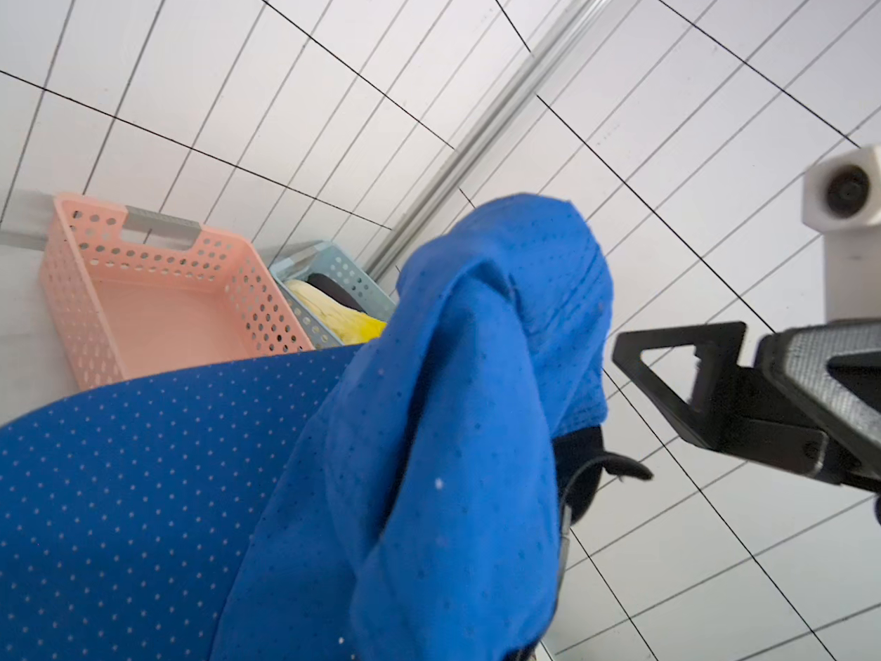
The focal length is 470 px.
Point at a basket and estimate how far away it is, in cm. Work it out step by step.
Position in the image: (149, 308)
Edges: (46, 296), (260, 259)
Span in pixels = √((260 − 46)² + (296 − 259)²) = 217 px
Real span ≈ 21.0 cm
Distance = focal length × real span ÷ span in pixels = 470 × 21.0 ÷ 217 = 45.5 cm
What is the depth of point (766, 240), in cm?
52.5
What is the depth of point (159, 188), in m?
0.531
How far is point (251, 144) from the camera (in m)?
0.550
